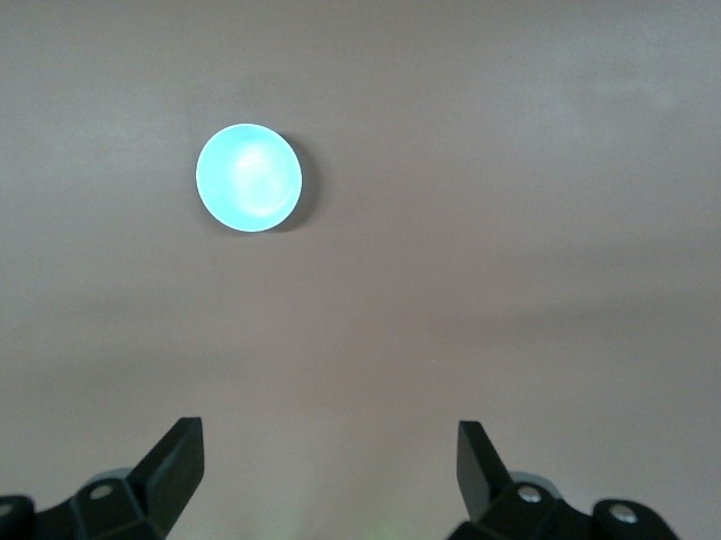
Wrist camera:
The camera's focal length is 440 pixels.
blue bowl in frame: Y.
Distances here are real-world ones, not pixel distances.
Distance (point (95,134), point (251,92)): 199 millimeters.
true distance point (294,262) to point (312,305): 61 millimeters.
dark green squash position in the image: Not in the image.
